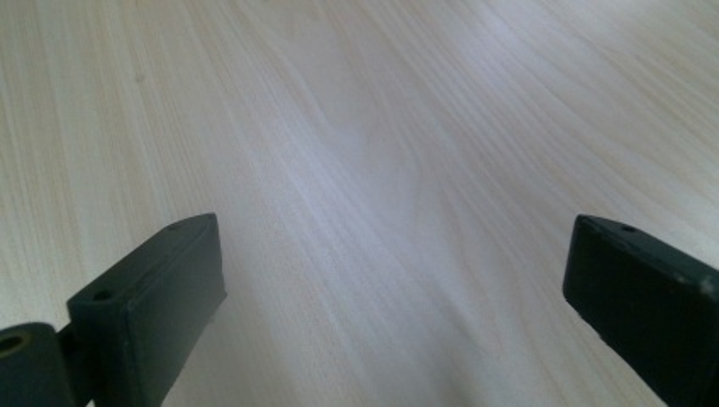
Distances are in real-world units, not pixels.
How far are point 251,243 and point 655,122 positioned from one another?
0.219 meters

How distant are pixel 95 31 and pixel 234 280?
0.182m

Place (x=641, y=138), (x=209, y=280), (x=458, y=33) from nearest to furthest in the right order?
(x=209, y=280) → (x=641, y=138) → (x=458, y=33)

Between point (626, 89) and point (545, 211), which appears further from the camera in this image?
point (626, 89)

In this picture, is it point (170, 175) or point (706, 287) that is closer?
point (706, 287)

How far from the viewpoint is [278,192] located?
170mm

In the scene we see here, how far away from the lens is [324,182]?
174mm

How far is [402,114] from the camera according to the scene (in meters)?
0.195

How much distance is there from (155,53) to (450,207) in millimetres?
185

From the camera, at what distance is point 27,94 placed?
19.2 centimetres

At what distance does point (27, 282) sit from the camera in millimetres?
146

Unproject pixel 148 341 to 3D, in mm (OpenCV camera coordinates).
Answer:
(-36, 24, 63)

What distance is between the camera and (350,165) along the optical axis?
7.03 inches

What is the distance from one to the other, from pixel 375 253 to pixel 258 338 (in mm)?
57

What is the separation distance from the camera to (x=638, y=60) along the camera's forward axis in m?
0.222

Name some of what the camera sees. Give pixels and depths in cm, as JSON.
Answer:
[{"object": "pale wooden table", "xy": [365, 153], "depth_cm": 18.2}]

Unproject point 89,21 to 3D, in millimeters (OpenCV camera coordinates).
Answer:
(-163, -110, 220)

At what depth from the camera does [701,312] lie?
6.2 cm
